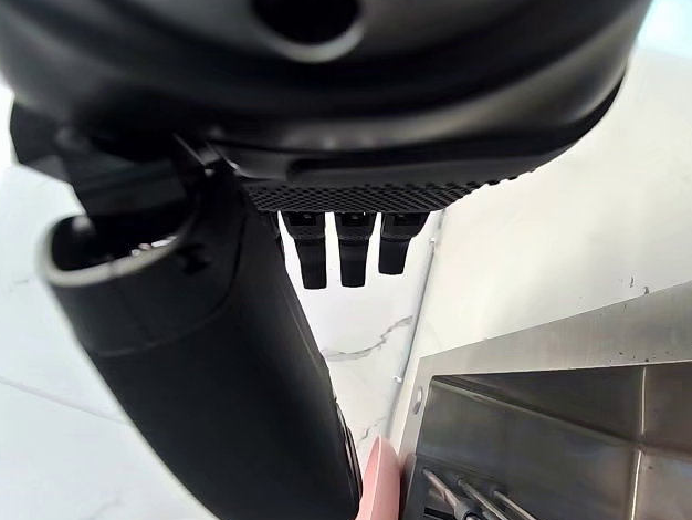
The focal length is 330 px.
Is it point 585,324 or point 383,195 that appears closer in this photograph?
point 383,195

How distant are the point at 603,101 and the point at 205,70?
0.217 feet

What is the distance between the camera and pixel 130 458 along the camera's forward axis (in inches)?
17.45

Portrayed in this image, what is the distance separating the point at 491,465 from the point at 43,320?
1.911ft

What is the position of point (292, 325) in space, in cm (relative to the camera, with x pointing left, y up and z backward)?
(1.0, -1.3, -6.3)

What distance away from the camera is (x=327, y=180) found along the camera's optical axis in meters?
0.065

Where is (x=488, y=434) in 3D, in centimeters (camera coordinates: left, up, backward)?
(-11.4, -14.1, -26.4)

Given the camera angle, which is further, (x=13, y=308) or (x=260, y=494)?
(x=13, y=308)

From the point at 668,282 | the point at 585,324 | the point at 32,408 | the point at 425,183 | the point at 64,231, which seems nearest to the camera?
the point at 64,231

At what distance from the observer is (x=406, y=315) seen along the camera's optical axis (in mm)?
544

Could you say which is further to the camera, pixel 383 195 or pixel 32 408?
pixel 32 408

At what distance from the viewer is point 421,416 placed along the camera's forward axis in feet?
0.892

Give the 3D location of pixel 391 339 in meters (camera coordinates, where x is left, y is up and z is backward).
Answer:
(-0.074, -0.129, -0.535)

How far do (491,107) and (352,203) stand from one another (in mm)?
40

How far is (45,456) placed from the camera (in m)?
0.428

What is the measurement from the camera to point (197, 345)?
1.99 inches

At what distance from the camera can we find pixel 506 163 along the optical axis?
0.062m

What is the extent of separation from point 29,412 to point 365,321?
0.482 meters

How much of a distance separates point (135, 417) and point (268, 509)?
32mm

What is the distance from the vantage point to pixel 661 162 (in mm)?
189

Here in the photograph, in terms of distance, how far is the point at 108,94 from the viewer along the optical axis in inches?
1.78

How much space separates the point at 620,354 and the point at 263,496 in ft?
0.381

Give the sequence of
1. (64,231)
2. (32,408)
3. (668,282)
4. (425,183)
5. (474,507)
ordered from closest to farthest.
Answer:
(64,231), (425,183), (668,282), (474,507), (32,408)
